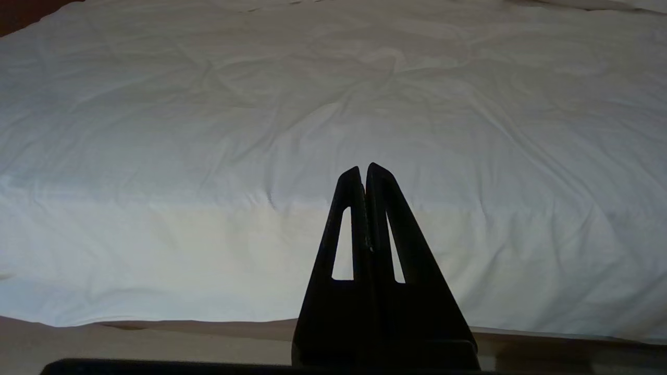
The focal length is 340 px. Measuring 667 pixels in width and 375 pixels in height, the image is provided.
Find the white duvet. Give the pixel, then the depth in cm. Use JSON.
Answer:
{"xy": [208, 130], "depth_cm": 42.9}

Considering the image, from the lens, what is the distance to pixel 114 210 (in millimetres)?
403

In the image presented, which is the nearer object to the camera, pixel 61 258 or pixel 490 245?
pixel 490 245

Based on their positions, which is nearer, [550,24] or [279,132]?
[279,132]

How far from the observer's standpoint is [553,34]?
61.6cm

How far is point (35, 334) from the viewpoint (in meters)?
0.815

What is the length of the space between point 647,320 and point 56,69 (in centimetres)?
96.0

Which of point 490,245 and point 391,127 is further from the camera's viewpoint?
point 391,127

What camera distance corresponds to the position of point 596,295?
0.408 metres

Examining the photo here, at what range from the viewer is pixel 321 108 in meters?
0.446

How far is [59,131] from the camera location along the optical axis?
1.451 ft

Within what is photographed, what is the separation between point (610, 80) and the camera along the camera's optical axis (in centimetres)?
50.0

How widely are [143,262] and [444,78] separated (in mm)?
509

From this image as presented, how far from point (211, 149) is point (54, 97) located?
0.295 m

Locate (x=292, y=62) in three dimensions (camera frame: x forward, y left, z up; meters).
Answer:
(0.562, 0.071, 0.218)

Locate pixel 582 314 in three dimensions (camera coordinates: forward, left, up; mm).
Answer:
(437, -324, -160)

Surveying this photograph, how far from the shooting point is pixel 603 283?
39.3 cm

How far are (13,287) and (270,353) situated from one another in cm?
48.2
